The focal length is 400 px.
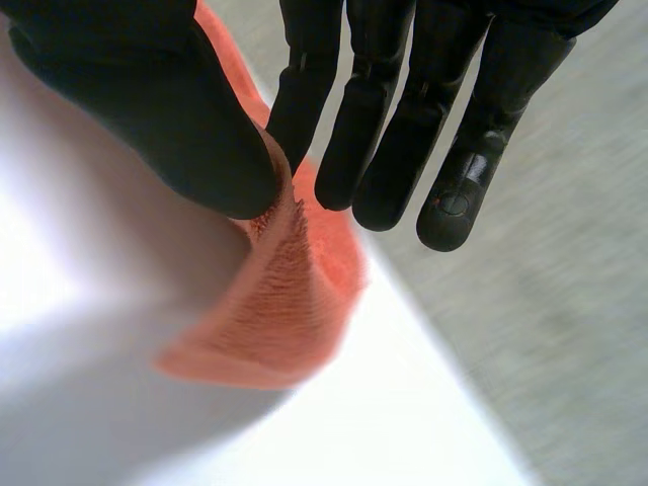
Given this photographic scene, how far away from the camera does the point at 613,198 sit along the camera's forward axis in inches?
20.05

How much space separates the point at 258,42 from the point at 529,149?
1.684ft

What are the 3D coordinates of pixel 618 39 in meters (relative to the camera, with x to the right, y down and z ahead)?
(0.378, -0.254, 0.503)

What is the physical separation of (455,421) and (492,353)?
0.402ft

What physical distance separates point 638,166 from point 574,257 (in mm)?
135

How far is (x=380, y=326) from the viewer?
522 mm

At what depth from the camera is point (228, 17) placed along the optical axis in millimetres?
776

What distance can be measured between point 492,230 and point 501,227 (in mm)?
13

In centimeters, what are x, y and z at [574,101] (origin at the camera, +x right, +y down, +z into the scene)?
(33.8, -18.3, 52.5)

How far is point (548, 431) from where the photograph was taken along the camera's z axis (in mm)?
550

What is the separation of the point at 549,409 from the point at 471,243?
0.253m

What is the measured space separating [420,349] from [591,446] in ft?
0.830

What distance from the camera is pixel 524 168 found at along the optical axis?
55.4cm

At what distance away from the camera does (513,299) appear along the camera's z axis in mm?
565

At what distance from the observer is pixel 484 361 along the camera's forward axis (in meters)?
0.585

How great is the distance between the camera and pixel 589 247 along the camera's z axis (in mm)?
522

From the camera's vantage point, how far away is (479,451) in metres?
0.513

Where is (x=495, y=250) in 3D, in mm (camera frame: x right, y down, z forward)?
(253, 16, 574)
